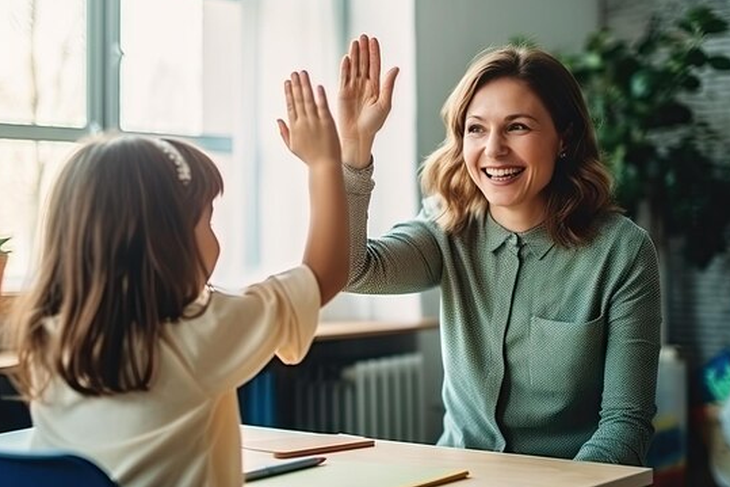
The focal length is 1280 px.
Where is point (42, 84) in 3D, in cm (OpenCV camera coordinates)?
(-95, -47, 375)

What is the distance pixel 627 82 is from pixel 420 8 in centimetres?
83

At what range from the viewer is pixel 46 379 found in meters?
1.49

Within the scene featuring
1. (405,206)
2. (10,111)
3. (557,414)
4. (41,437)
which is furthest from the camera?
(405,206)

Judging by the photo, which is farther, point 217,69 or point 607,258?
point 217,69

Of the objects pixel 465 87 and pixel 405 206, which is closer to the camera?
pixel 465 87

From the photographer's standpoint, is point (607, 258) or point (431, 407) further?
point (431, 407)

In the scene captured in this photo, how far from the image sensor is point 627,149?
469cm

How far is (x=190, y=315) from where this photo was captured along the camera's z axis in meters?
1.47

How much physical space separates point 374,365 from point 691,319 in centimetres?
159

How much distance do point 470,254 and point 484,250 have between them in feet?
0.09

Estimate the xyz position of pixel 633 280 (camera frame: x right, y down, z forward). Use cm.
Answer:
(46, 6, 223)

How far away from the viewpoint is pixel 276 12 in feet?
13.8

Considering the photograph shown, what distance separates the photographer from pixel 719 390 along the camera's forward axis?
4839 millimetres

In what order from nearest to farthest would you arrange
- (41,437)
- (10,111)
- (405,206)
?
(41,437) → (10,111) → (405,206)

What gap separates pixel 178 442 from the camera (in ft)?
4.74

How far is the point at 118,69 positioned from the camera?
3921 millimetres

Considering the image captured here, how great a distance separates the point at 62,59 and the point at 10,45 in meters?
0.19

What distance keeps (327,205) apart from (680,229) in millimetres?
3420

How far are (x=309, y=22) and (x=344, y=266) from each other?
2.78 meters

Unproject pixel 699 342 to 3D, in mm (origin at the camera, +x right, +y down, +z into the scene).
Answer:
(1353, 400, 5209)

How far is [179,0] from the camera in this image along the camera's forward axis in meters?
4.13

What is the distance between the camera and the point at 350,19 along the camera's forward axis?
4541 millimetres
